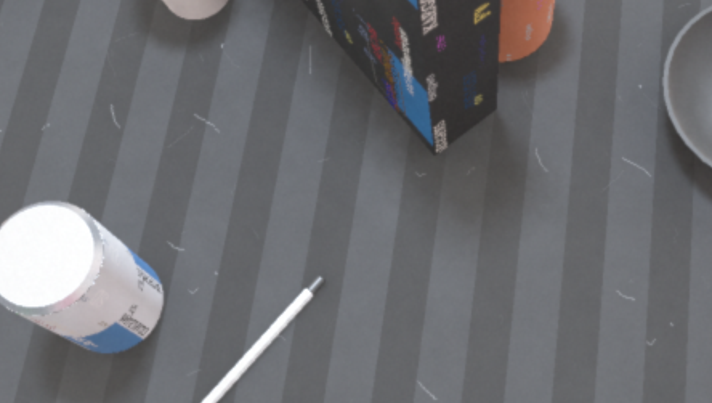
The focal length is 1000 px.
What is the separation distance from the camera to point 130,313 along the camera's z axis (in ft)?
2.084

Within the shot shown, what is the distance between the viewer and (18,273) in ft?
1.883

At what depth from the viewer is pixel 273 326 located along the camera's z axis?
26.22 inches

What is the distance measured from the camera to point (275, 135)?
28.25 inches

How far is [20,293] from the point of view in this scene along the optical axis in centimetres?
57.0

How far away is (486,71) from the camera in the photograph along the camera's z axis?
633 millimetres
